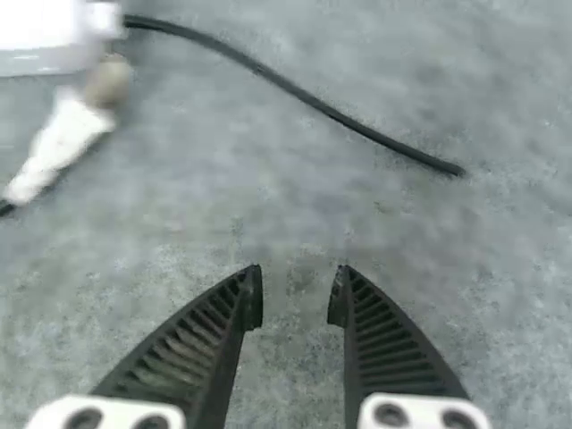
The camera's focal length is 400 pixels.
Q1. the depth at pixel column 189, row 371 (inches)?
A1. 3.4 in

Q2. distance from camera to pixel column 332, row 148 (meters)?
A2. 0.157 m

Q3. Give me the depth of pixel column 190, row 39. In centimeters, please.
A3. 16.2 cm

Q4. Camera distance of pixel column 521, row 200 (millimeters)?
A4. 158 mm

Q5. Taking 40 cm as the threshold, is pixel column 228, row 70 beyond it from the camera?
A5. no

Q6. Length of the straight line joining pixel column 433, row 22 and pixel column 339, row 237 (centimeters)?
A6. 9.6 cm

